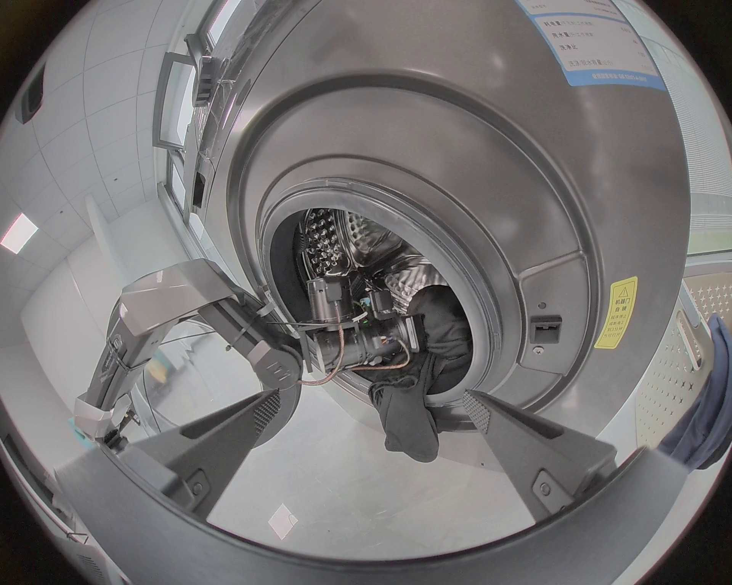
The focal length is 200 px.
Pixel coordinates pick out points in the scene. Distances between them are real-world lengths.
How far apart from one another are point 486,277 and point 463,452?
0.394 meters

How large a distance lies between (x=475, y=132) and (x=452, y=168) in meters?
0.022

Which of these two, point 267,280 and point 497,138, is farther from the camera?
point 267,280

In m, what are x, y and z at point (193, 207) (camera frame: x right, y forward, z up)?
(-0.338, 0.291, 0.167)

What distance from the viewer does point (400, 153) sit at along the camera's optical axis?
9.8cm

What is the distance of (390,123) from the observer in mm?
87

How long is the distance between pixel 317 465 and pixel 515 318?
2.312 ft

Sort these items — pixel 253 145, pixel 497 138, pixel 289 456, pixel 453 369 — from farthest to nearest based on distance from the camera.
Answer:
1. pixel 289 456
2. pixel 453 369
3. pixel 253 145
4. pixel 497 138

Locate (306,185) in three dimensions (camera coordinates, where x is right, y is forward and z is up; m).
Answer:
(-0.048, 0.143, 0.086)

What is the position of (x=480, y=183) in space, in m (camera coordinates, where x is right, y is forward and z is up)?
(0.058, 0.085, 0.056)

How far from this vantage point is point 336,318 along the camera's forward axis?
0.229 metres

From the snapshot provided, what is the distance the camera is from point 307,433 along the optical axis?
2.049 feet

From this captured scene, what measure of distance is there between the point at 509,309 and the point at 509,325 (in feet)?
0.048

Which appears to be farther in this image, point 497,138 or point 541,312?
point 541,312

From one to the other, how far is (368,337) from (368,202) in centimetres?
16.7

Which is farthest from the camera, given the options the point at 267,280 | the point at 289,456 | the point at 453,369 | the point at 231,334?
the point at 289,456

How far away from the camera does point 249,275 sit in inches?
13.05

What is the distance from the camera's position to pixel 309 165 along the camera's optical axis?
0.135m

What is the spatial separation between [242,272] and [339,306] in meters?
0.231

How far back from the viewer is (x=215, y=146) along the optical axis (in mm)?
157

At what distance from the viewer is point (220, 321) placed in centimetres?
20.7

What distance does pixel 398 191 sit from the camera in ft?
0.377

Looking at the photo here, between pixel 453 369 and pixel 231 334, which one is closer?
pixel 231 334
